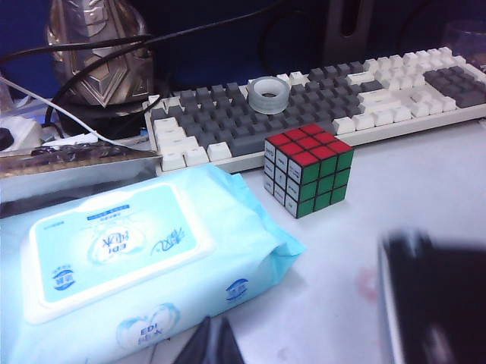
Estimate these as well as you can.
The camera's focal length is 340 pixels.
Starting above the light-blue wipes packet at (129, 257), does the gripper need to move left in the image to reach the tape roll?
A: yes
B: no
B
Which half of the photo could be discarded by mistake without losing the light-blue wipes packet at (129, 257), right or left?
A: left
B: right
B
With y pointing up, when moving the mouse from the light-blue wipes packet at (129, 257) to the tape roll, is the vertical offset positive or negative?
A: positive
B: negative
A
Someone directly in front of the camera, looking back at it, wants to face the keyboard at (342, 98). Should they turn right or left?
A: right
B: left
B
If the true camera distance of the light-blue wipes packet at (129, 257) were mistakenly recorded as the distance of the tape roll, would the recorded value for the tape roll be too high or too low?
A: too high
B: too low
B
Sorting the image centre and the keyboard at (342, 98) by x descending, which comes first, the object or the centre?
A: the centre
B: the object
B
